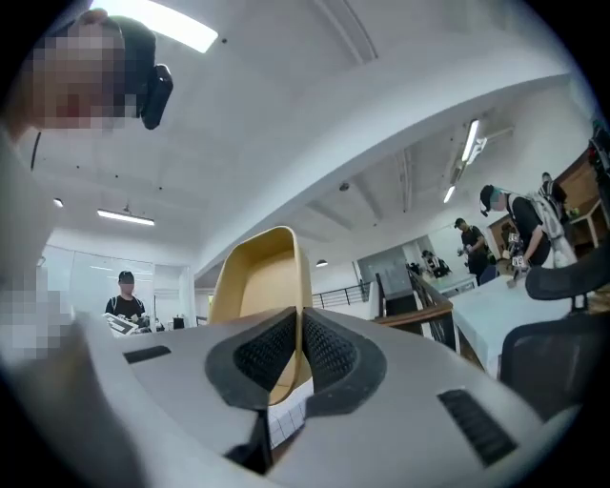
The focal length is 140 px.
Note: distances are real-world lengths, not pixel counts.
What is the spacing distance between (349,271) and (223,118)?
6383 millimetres

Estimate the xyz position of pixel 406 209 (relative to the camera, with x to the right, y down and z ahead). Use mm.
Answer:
(3780, -1090, 4551)

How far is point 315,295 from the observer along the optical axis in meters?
6.72

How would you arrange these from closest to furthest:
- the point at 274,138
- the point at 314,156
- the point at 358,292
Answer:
the point at 314,156, the point at 274,138, the point at 358,292

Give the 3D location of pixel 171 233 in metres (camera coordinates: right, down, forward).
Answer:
(-3.325, -0.148, 2.855)

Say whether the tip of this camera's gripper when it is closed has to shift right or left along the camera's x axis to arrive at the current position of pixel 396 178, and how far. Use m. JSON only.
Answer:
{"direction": "right", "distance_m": 2.427}

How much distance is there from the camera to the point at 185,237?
3.12m

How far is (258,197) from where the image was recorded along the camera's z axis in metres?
1.61

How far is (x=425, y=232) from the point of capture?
4.34 m

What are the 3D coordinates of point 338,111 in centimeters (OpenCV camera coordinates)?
(32.0, -115.5, 102.1)

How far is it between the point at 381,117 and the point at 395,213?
520.4 cm

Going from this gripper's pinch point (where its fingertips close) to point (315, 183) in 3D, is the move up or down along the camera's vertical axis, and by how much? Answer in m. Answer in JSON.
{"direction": "up", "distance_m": 0.509}

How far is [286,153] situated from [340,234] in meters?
5.32

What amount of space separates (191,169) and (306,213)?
122.51 inches

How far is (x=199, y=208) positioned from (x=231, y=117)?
222.1cm

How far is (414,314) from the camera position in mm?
677

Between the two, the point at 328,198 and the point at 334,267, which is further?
the point at 334,267

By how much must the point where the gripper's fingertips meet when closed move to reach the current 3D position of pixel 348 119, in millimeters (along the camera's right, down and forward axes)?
(380, -1044, 853)

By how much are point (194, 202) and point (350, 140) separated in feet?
10.81

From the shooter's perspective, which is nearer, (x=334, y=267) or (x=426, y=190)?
(x=426, y=190)

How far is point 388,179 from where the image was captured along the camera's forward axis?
3.24m

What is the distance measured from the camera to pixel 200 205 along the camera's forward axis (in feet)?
9.34

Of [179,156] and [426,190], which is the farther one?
[426,190]

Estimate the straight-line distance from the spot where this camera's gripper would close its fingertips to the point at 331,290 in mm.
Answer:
6827

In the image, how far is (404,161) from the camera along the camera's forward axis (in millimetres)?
2414

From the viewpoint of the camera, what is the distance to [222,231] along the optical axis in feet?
7.24

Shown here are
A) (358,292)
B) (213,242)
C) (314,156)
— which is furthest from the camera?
(358,292)
